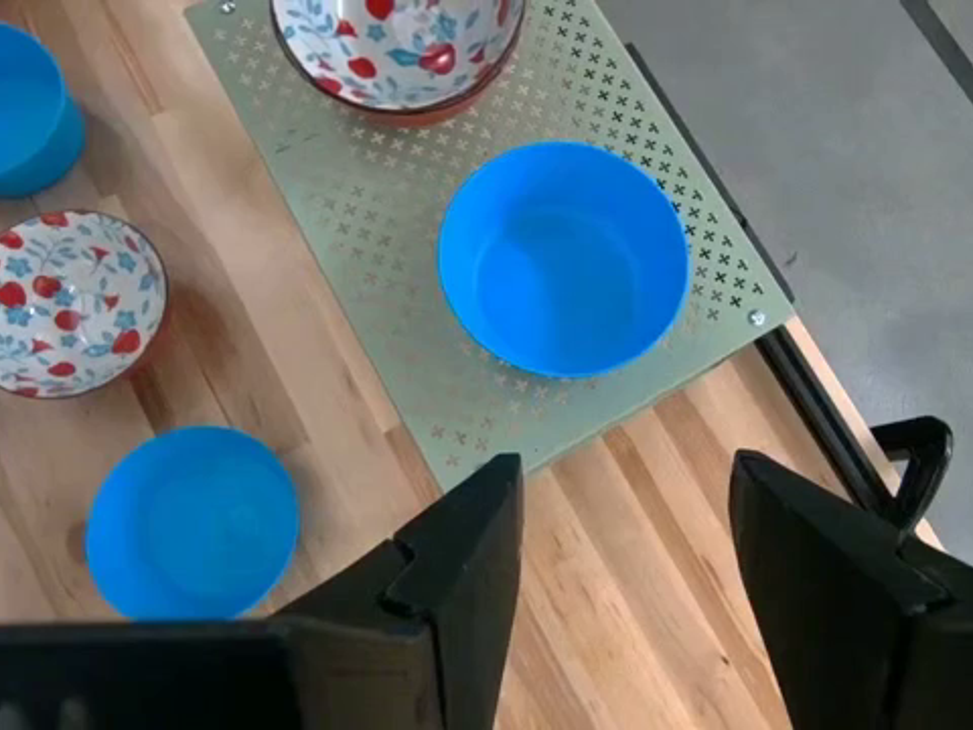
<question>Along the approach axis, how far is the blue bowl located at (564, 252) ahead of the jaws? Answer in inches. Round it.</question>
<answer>Looks like 10 in.</answer>
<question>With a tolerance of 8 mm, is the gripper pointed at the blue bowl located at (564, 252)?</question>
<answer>no</answer>
